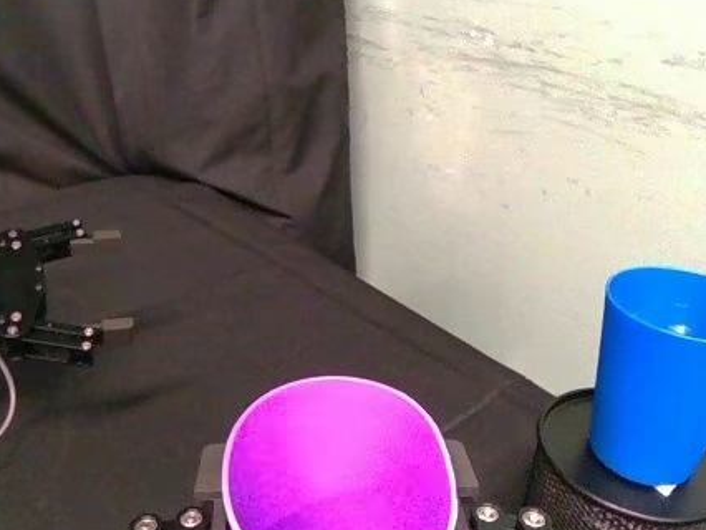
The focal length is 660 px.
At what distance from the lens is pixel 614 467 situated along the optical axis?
0.304 m

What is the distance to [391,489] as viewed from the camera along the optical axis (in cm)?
16.6

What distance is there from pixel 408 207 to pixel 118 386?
0.592 m

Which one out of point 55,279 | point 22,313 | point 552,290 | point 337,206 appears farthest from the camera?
point 337,206

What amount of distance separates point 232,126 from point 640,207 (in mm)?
477

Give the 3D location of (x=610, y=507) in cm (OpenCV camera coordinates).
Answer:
(10.8, 10.2, 28.7)

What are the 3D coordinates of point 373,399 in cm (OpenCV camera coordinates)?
(0.5, 3.3, 16.2)

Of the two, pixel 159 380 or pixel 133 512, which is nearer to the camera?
pixel 133 512

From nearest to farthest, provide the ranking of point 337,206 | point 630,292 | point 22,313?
point 630,292
point 22,313
point 337,206

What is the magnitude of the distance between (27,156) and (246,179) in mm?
273

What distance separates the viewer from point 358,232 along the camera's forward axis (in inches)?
43.19

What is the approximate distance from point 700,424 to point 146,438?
32.5cm

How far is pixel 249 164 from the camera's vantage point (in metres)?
0.848

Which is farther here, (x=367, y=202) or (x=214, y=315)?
(x=367, y=202)

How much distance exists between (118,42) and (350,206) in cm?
40.5

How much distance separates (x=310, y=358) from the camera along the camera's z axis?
526 millimetres

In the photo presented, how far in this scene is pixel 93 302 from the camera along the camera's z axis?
1.899 feet

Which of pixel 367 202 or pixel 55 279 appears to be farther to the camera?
pixel 367 202

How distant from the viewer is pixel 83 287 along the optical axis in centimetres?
60.1

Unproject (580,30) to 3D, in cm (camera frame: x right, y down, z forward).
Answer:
(23.3, -24.2, 69.2)

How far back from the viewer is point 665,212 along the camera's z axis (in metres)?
0.681

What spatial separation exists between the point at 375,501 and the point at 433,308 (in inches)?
33.12

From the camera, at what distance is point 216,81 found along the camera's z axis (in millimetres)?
790
